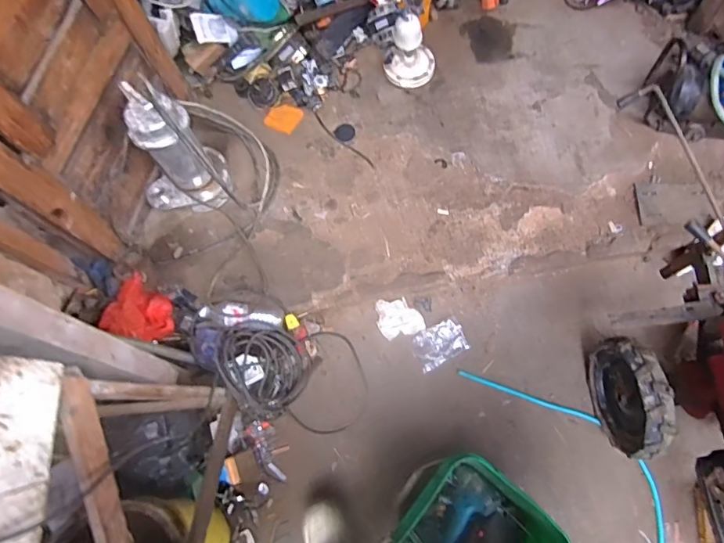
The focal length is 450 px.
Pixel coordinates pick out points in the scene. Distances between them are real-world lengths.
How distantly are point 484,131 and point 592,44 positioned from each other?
56.4 cm

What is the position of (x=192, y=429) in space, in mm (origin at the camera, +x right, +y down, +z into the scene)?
(-401, 379, 1142)

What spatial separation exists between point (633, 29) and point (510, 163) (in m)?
0.770

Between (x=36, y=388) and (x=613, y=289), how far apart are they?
138.4 centimetres

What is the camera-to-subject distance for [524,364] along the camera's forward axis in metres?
1.298

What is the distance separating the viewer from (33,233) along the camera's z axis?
4.011 ft

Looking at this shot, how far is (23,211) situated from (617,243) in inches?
63.03

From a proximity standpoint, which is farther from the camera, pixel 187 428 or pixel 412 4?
pixel 412 4

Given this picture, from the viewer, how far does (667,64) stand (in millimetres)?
1344

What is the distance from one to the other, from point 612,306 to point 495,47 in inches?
39.85

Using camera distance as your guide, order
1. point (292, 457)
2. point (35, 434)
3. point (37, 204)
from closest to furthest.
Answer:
1. point (35, 434)
2. point (37, 204)
3. point (292, 457)

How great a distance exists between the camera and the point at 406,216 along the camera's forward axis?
142.5 cm

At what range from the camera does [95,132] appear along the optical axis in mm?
1234

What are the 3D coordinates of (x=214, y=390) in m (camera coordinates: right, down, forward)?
(-0.350, 0.287, 1.136)

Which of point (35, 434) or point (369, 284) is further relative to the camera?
point (369, 284)

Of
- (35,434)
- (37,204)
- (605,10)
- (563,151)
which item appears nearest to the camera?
(35,434)

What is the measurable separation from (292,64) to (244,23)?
7.22 inches

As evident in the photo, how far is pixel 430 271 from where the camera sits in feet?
4.480

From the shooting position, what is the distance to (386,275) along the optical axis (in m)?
1.362

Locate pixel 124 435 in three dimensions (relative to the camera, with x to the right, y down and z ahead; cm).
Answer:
(-51.3, 35.8, 105.2)

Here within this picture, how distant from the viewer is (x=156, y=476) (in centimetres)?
107.3

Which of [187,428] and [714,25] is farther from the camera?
[714,25]

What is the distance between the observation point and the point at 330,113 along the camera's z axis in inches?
61.93
